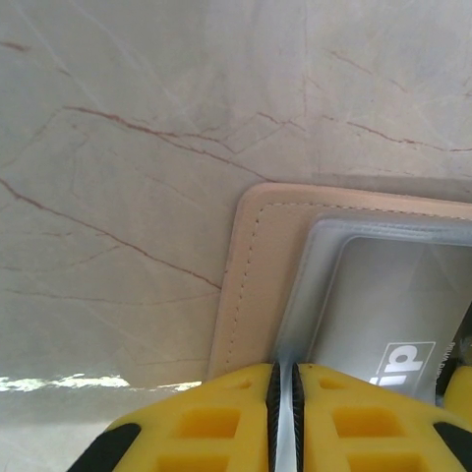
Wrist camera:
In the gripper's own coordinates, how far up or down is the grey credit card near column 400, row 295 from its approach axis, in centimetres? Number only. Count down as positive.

-2.1

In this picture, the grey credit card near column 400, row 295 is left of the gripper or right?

right

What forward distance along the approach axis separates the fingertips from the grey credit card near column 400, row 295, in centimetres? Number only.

0.6

